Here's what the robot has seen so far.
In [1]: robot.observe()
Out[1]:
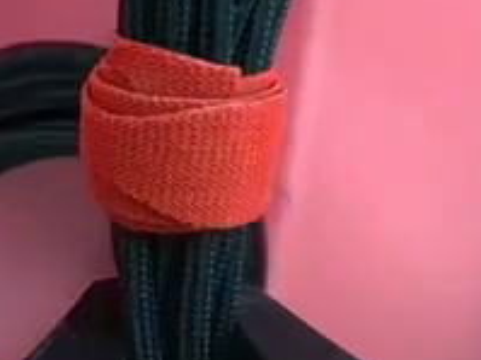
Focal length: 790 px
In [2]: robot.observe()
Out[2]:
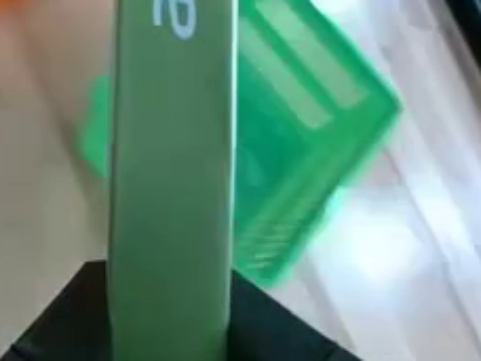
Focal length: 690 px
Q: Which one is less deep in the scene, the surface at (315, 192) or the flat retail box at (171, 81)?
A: The flat retail box at (171, 81)
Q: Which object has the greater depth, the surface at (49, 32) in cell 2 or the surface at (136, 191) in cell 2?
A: The surface at (49, 32) in cell 2
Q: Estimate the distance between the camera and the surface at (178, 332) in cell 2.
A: 0.081 m
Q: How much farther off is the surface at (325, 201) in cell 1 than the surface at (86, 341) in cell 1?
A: 0.087 m
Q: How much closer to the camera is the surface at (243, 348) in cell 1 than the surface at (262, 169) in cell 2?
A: 0.304 m
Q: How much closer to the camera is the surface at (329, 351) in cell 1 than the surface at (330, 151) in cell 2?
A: 0.308 m
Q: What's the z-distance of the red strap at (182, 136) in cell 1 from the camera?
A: 0.079 m
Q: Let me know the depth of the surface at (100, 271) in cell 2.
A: 0.100 m
